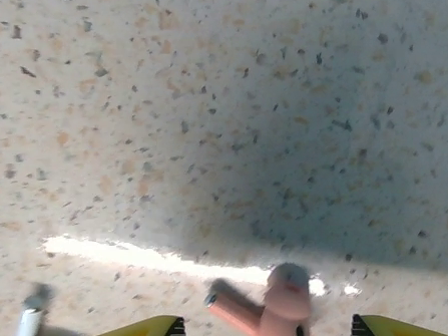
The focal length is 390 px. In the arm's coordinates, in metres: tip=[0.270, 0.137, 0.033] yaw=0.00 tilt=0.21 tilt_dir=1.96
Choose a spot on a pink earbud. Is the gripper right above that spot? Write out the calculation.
Pink earbud: pixel (276, 319)
Going straight down, the gripper lands at: (273, 287)
Offset right in the picture ~ 0.001 m
Offset up in the picture ~ -0.009 m
Picture right, in the arm's axes = (cos(yaw), sin(yaw)) = (cos(0.00), sin(0.00)) = (1.000, 0.000)
Picture up, in the arm's axes = (-sin(yaw), cos(yaw)) = (0.000, 1.000)
Move = offset right * picture right + offset up * picture up = 0.001 * (1.000, 0.000) + (-0.009) * (0.000, 1.000) = (0.001, -0.009) m
New position = tip + move = (0.270, 0.137) + (0.001, -0.009) = (0.271, 0.128) m
Length of the move = sqrt(0.001**2 + (-0.009)**2) = 0.009 m
Lined up (within 0.02 m)? 0.009 < 0.02, so yes
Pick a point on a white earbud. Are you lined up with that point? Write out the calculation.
White earbud: pixel (28, 330)
Going straight down, the gripper lands at: (273, 287)
Offset right in the picture ~ -0.079 m
Offset up in the picture ~ -0.018 m
Picture right, in the arm's axes = (cos(yaw), sin(yaw)) = (cos(0.00), sin(0.00)) = (1.000, 0.000)
Picture up, in the arm's axes = (-sin(yaw), cos(yaw)) = (0.000, 1.000)
Move = offset right * picture right + offset up * picture up = -0.079 * (1.000, 0.000) + (-0.018) * (0.000, 1.000) = (-0.079, -0.018) m
New position = tip + move = (0.270, 0.137) + (-0.079, -0.018) = (0.191, 0.119) m
Length of the move = sqrt((-0.079)**2 + (-0.018)**2) = 0.081 m
Lined up (within 0.02 m)? 0.081 >= 0.02, so no
